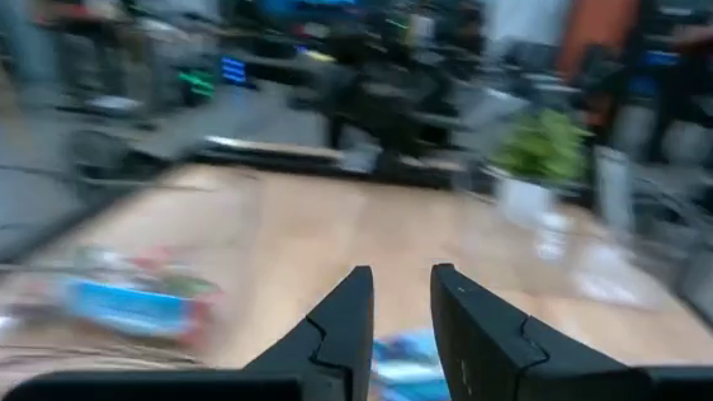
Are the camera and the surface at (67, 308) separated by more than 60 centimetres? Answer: No
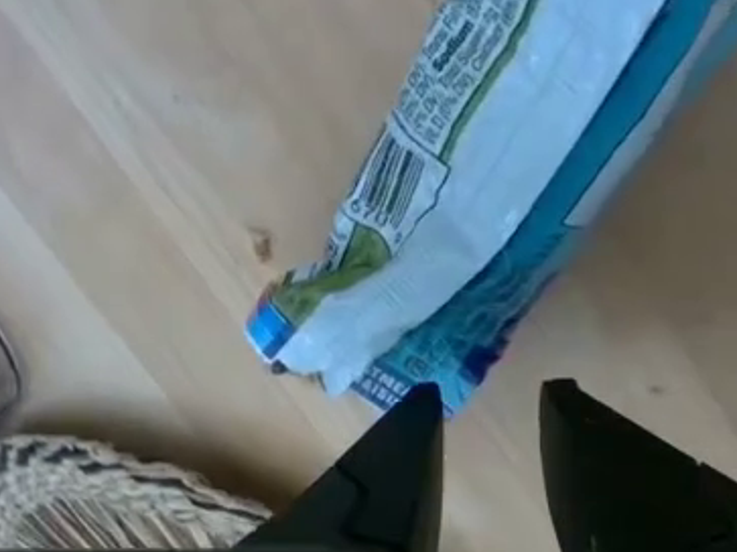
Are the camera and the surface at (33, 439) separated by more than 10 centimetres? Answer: Yes
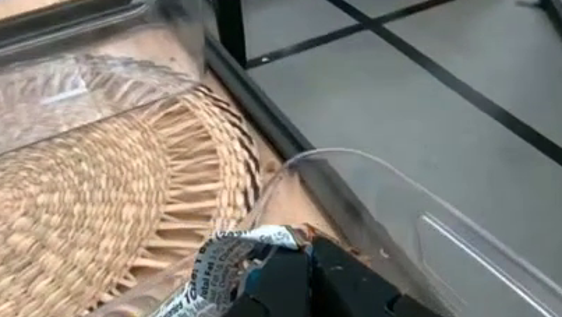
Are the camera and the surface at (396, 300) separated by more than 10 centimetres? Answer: No
